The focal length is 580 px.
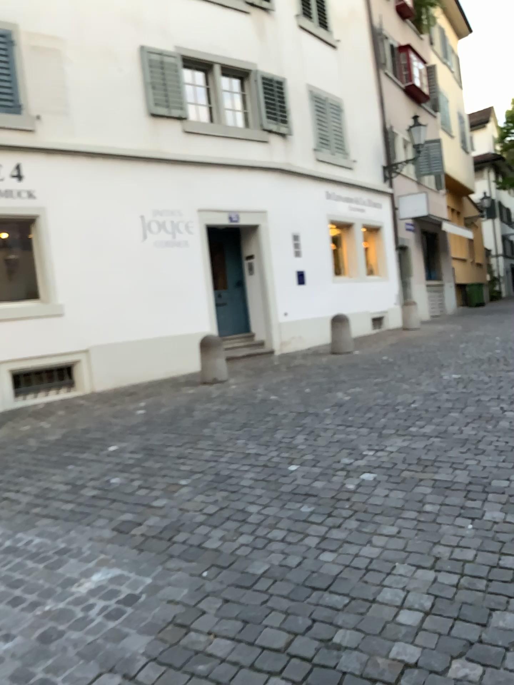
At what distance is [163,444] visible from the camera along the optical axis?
4.91 meters

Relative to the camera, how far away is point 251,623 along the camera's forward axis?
2.27 meters

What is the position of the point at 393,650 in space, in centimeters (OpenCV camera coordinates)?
(48, 110, 203)

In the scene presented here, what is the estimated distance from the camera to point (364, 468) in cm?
384

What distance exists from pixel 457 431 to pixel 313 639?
8.80 feet

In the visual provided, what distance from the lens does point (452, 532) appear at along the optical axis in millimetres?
2832

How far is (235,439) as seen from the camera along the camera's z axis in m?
4.86

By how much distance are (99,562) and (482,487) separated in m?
2.16

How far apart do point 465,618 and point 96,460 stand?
10.6ft

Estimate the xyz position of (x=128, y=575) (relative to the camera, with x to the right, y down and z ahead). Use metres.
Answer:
(-0.61, 1.15, 2.77)

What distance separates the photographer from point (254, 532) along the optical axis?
3.06 m

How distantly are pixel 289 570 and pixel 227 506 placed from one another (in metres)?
0.88

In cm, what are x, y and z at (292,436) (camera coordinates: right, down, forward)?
(30, 83, 477)

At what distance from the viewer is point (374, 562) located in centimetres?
263

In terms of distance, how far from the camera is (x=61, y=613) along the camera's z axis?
2514 mm

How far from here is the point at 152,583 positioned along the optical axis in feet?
8.74
